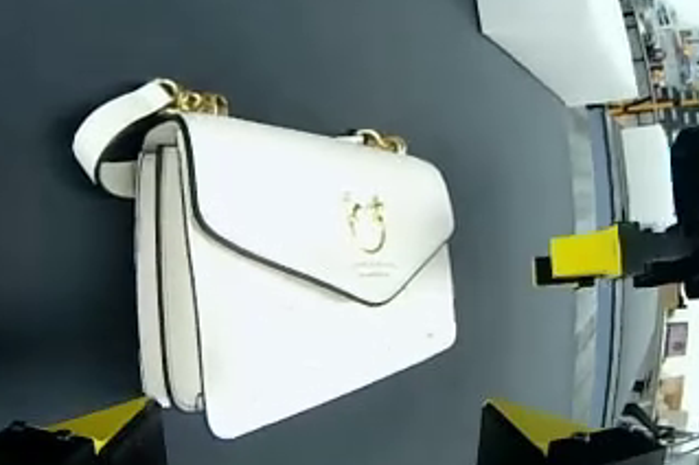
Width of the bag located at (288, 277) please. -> Best guess: 0.142 m.
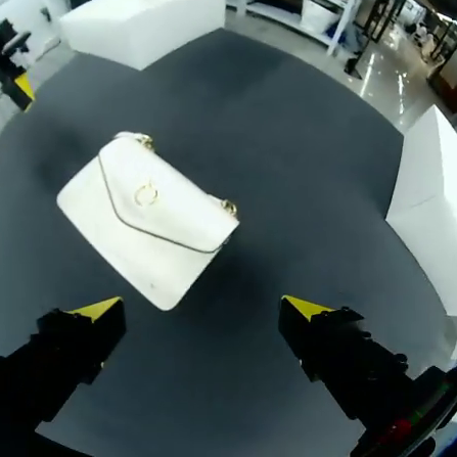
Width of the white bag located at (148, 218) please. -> Best guess: 0.130 m.
